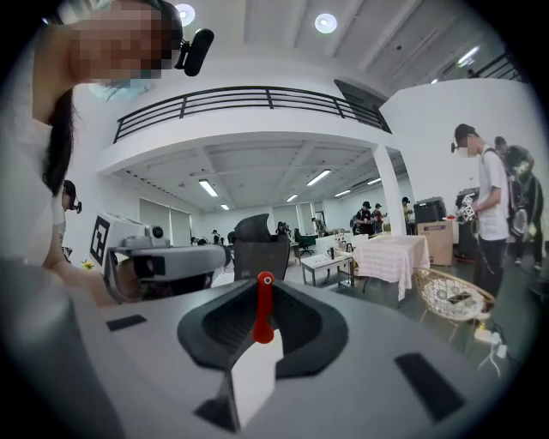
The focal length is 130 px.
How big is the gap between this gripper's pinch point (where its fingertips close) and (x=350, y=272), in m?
2.077

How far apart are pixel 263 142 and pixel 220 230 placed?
3.925m

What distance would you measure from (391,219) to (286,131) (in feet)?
8.569

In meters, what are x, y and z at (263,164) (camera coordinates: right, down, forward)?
(-0.183, -1.389, 3.189)

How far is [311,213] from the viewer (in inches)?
206.32

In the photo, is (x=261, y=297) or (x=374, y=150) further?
(x=374, y=150)

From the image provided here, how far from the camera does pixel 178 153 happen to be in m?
2.055

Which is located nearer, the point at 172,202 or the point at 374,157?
the point at 374,157

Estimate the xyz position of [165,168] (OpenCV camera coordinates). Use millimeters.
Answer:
(-2402, -1127, 2350)

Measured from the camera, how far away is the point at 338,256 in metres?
1.762

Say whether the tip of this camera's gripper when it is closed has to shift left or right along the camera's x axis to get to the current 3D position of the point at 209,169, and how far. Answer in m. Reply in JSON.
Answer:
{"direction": "left", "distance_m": 1.390}

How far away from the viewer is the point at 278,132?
69.00 inches

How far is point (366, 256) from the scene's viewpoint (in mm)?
1276

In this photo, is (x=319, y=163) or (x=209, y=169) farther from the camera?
(x=319, y=163)

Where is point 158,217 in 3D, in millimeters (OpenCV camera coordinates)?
(-3581, -18, 3352)

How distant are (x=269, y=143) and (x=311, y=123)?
0.896 metres

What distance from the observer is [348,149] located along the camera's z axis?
287.1cm

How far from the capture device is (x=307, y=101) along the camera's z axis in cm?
217.4

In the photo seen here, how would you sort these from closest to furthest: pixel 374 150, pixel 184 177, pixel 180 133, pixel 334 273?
pixel 180 133
pixel 334 273
pixel 374 150
pixel 184 177

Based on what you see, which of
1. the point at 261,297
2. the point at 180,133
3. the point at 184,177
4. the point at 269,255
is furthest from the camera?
the point at 184,177

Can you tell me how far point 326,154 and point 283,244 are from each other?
3.332 meters

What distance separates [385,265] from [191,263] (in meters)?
1.614

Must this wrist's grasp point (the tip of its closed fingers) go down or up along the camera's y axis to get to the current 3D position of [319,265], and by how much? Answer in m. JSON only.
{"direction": "down", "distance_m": 0.591}

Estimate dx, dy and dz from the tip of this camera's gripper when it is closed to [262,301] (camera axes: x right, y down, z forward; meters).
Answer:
(0.000, 0.017, -0.009)

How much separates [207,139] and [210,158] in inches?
32.44

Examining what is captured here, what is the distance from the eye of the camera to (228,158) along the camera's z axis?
2644 mm

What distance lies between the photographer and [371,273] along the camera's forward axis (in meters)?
1.189
